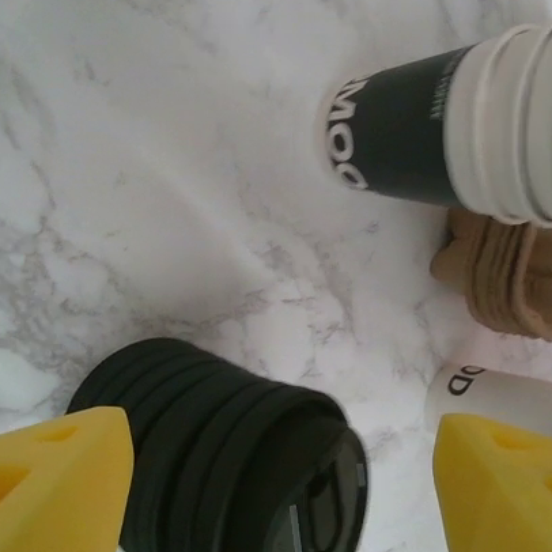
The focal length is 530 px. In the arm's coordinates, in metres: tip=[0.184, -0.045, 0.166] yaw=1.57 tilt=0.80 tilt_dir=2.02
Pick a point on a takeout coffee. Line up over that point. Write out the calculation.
Takeout coffee: at (507, 401)
Spot straight below the gripper: (16, 285)
Offset right in the image ≈ 0.294 m
Offset up in the image ≈ -0.116 m
Image right, in the arm's axes = (cos(yaw), sin(yaw)) = (cos(1.57), sin(1.57)) = (0.001, 1.000)
Image up, in the arm's axes = (-sin(yaw), cos(yaw)) = (-1.000, 0.001)
Move = offset right × image right + offset up × image up = 0.294 × (0.001, 1.000) + (-0.116) × (-1.000, 0.001) = (0.116, 0.294) m
Target = tip + move = (0.184, -0.045) + (0.116, 0.294) = (0.300, 0.249) m
Distance to move = √(0.116² + 0.294²) = 0.316 m
Lined up before the move (within 0.02 m)? 0.316 ≥ 0.02, so no
